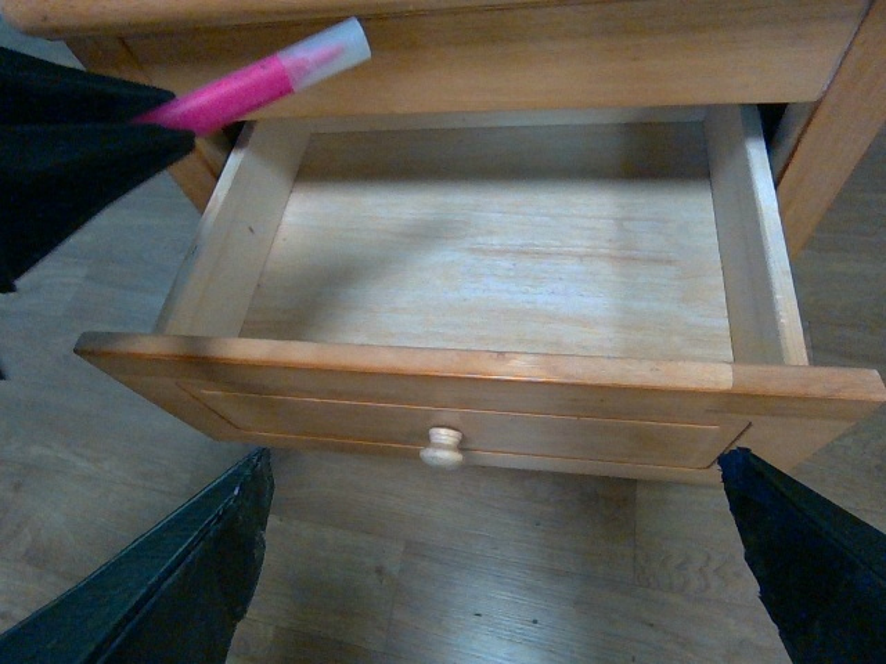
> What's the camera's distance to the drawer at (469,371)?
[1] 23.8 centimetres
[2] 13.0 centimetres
1
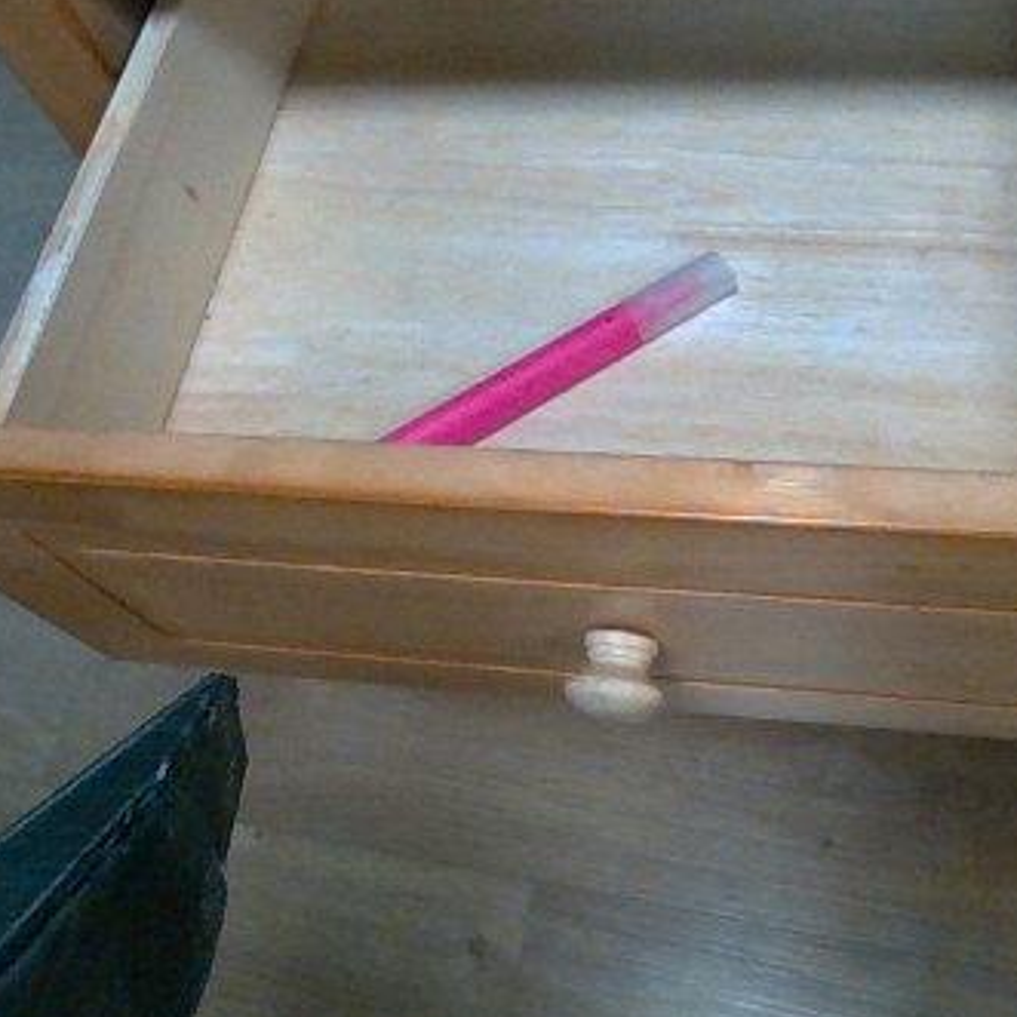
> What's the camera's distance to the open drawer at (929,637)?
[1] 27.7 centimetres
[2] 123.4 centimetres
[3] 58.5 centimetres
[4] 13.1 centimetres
1
